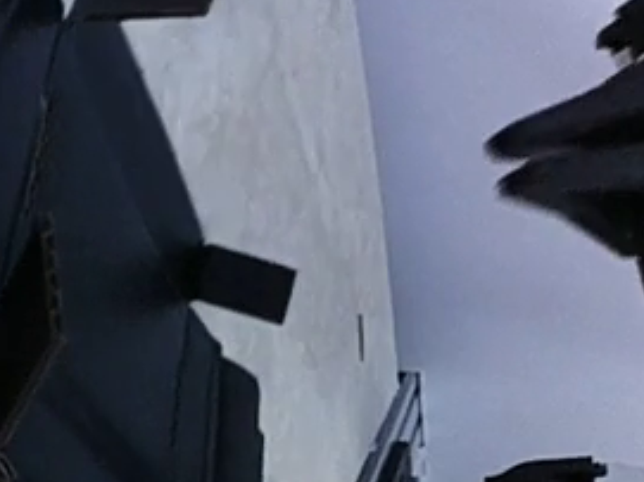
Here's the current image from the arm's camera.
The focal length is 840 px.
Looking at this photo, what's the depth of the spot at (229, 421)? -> About 29.9 cm.
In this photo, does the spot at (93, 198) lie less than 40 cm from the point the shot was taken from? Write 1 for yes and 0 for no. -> 1
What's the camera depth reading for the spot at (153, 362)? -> About 23.5 cm.
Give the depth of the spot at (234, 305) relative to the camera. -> About 28.1 cm.
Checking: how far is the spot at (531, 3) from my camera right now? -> About 65.5 cm.
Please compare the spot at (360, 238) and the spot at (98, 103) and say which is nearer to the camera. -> The spot at (98, 103).
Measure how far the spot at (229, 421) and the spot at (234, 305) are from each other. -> About 4.7 cm.
